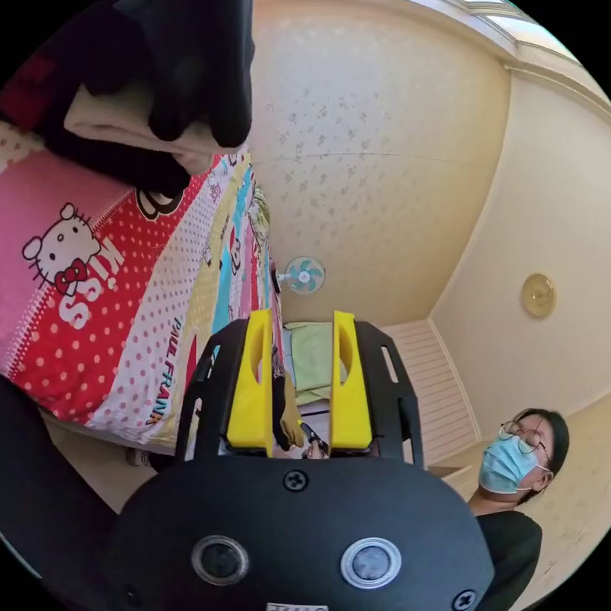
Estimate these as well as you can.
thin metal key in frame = False
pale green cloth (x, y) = 312,357
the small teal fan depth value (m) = 2.1
